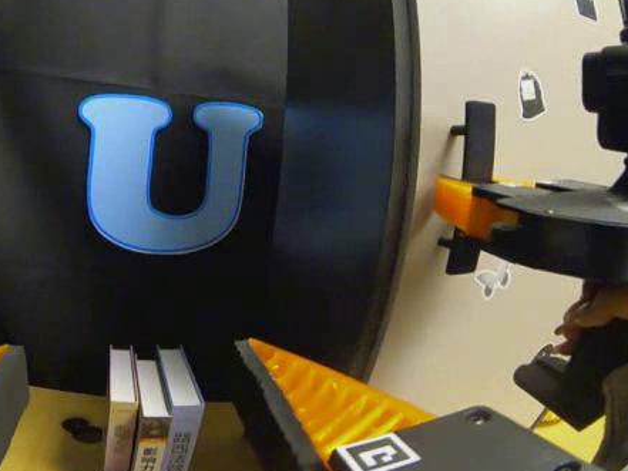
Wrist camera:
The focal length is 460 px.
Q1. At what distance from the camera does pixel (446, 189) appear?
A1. Pixel (446, 189) sits about 35.5 centimeters away.

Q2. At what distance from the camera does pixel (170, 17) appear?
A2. Pixel (170, 17) sits about 67.8 centimeters away.

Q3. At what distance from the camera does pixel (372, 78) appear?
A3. Pixel (372, 78) sits about 39.6 centimeters away.

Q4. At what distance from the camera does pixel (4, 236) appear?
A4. Pixel (4, 236) sits about 63.1 centimeters away.

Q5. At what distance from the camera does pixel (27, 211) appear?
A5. Pixel (27, 211) sits about 63.9 centimeters away.

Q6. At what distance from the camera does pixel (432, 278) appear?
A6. Pixel (432, 278) sits about 39.9 centimeters away.

